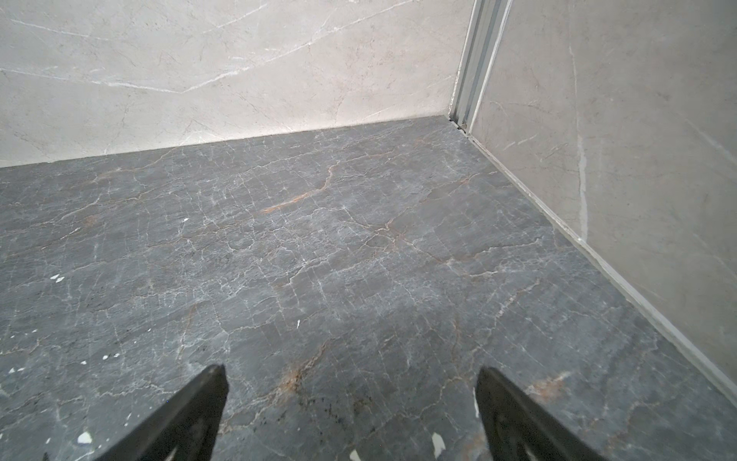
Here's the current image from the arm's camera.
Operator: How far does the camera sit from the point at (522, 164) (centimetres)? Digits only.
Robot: 36.4
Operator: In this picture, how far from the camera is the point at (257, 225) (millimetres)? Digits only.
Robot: 271
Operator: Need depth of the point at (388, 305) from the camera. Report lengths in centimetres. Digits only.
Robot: 20.8
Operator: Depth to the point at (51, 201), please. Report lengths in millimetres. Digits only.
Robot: 302
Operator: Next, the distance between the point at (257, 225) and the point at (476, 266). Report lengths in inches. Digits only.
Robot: 8.6
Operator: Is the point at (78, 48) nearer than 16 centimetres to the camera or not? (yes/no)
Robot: No
